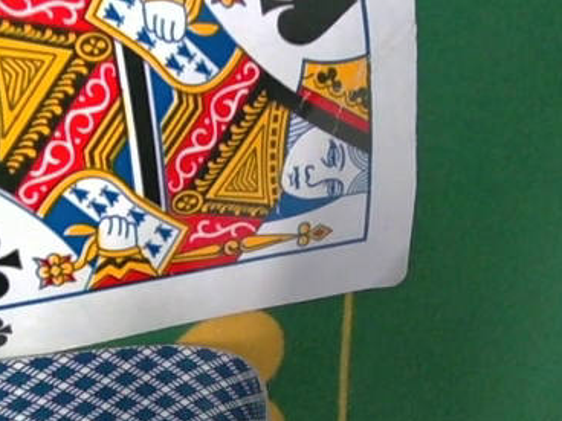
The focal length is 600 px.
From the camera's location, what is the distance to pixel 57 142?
0.074 meters

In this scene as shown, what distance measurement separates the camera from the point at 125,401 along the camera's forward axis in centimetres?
8.6

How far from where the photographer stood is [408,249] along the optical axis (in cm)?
10.6

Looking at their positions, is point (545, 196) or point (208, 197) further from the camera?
point (545, 196)

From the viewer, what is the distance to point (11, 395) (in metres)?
0.078

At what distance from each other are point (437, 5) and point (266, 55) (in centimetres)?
3.3

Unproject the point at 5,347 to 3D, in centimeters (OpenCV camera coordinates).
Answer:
(-3.9, 1.9, 7.9)

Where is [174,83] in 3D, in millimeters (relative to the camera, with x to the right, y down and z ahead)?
(-14, -17, 80)

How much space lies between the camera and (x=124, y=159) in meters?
0.078

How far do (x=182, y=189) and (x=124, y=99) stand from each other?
0.047 feet

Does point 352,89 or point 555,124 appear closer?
point 352,89

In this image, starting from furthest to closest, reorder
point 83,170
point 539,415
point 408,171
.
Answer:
point 539,415 → point 408,171 → point 83,170

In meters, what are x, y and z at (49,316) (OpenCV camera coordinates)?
(-0.032, 0.015, 0.080)

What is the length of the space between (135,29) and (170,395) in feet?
0.173

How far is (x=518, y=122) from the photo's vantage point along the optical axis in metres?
0.112

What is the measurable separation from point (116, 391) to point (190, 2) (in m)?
0.055

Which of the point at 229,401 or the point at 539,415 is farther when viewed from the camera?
the point at 539,415

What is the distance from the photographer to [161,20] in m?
0.079

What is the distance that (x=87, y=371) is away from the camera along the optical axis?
82 millimetres

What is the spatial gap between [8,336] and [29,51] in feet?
0.124

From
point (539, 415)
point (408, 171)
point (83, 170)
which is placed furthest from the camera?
point (539, 415)

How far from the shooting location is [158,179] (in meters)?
0.081
